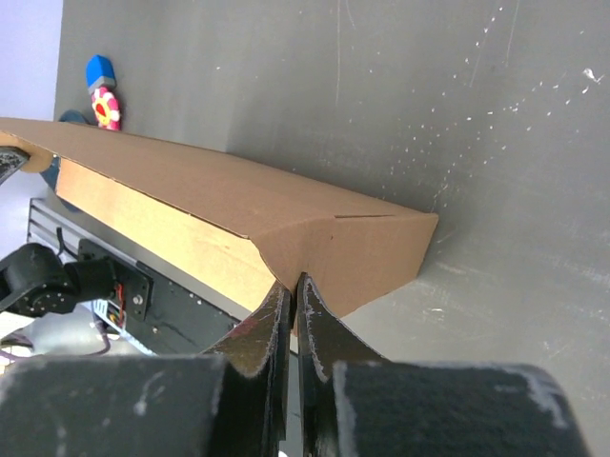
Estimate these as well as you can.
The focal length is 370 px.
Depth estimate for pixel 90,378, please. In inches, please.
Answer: approximately 1.3 in
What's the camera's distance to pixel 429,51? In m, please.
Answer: approximately 0.316 m
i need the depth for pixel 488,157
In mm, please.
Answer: approximately 296 mm
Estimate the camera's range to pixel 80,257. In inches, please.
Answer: approximately 24.4 in
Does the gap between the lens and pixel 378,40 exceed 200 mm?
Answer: yes
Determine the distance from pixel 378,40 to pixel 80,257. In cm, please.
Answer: approximately 56.9 cm
